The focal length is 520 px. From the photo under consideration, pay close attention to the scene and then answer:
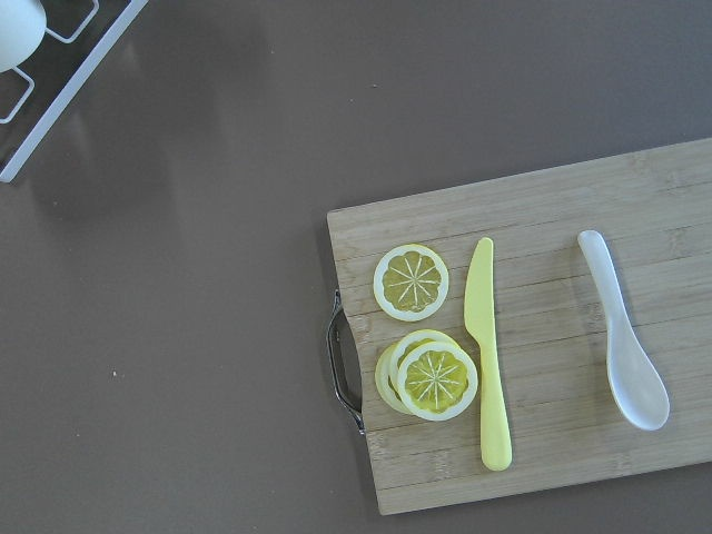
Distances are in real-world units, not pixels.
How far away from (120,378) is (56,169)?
0.612ft

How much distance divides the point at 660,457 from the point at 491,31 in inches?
14.06

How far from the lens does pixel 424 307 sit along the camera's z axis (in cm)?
39.5

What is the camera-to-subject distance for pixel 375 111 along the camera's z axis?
0.43 metres

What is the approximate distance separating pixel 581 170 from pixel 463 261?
0.12 meters

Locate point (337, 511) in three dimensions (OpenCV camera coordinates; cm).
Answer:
(-1.5, 19.0, 40.8)

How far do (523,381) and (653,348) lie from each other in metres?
0.10

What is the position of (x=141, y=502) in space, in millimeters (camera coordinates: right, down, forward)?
(-174, 188, 418)

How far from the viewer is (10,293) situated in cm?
43.6

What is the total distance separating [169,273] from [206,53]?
0.19m

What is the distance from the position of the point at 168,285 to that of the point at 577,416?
33.8 centimetres

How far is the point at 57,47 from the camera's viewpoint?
1.446 feet

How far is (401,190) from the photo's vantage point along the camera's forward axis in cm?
42.1

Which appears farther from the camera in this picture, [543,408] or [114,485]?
[114,485]

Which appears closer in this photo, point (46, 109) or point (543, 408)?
point (543, 408)

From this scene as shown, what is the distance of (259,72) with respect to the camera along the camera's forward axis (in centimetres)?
43.5

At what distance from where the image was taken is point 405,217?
0.41 meters

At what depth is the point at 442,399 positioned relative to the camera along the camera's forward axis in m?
0.38

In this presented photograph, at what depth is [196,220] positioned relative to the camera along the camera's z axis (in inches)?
16.93

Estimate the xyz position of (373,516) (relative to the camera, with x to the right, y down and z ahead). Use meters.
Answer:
(0.013, 0.194, 0.406)

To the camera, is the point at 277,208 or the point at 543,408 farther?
the point at 277,208
